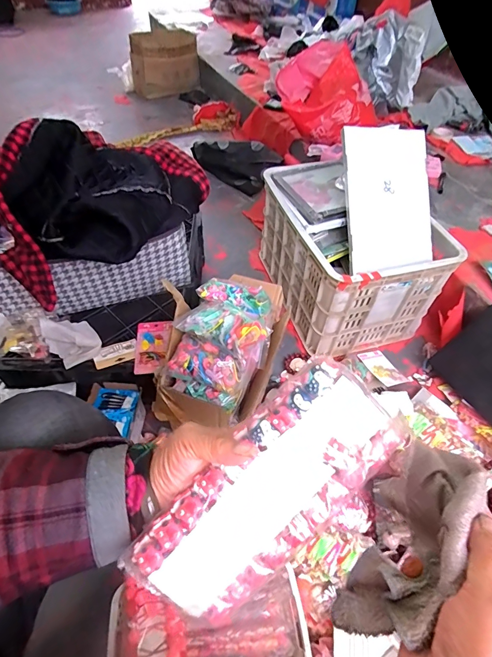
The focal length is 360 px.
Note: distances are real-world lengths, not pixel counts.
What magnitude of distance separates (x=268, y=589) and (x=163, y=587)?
1.412 feet

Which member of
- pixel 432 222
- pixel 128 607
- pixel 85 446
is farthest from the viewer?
pixel 432 222

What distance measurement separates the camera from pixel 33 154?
62.0 centimetres

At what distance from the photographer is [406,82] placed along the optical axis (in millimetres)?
1535

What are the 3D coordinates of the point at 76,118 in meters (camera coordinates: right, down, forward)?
(-0.908, -1.125, 1.932)

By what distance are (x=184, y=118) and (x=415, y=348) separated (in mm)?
1690

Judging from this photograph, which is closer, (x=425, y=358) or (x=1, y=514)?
(x=1, y=514)

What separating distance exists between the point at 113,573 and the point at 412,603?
63.1 cm

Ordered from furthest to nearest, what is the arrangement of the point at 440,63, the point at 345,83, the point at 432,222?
the point at 440,63 > the point at 345,83 > the point at 432,222

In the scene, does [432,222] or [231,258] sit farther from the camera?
[231,258]

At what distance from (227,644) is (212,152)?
5.123 feet

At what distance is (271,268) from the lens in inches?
46.00

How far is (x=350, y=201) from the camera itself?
2.802 ft

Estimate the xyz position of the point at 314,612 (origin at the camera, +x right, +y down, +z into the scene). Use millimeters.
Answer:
(123, 505, 642)

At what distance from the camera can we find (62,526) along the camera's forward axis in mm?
269

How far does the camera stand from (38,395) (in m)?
0.379

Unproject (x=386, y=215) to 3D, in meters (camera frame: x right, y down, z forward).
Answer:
(0.340, -0.273, 0.871)

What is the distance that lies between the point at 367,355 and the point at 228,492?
2.641ft

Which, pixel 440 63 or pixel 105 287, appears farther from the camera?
pixel 440 63

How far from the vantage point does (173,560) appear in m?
0.274

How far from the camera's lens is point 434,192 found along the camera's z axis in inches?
48.37

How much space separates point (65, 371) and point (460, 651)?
2.457 ft

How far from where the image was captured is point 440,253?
88.6cm
